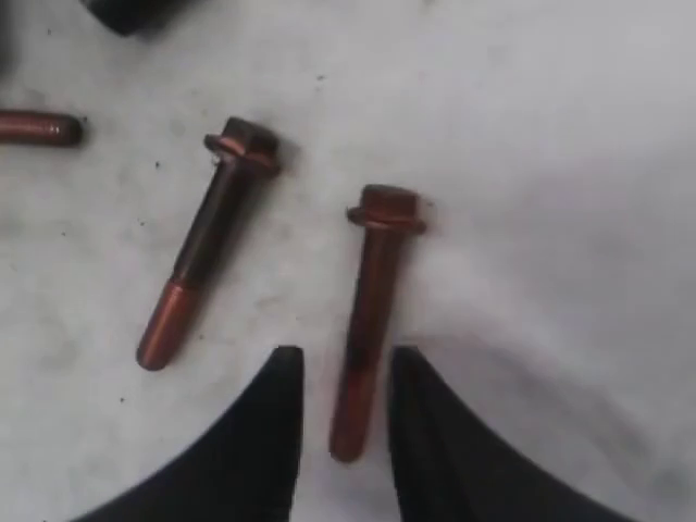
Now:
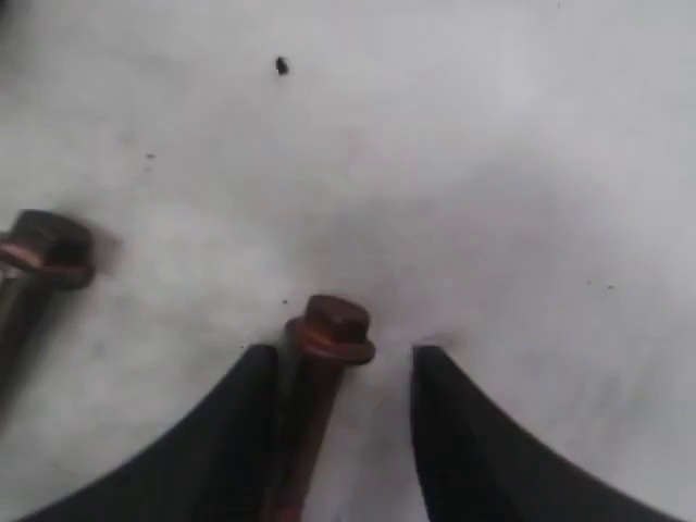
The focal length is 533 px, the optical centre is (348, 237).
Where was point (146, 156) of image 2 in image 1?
[317, 77]
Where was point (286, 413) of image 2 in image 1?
moved
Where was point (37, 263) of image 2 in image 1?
[241, 151]
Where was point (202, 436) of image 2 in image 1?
on the gripper
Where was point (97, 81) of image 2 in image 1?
[284, 19]
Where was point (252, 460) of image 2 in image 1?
on the gripper
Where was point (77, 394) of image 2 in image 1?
[268, 269]
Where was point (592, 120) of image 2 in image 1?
out of view
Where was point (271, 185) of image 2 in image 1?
[420, 96]
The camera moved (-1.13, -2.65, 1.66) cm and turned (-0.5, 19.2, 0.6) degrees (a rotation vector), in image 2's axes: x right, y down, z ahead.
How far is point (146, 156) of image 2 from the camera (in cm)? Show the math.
Match in image 1: (317, 77)
Lens distortion: small
With the camera's turn undone = (317, 77) rotated by (0.5, -19.2, -0.6) degrees = (125, 60)
Parallax in y = 60 − 156 = -96 px
Pixels from centre = 60 − 237 = -177 px
Depth = (focal length × move down − pixels from centre × move ahead) ÷ parallax = (533 × (-2.65) − (-177) × 1.66) ÷ (-96) = (-1412.45 − (-293.82)) ÷ (-96) = -1118.63 ÷ (-96) = 11.7 cm
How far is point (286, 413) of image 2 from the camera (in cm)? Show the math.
Match in image 1: it moved, so can't triangulate
Depth ≈ 11.8 cm
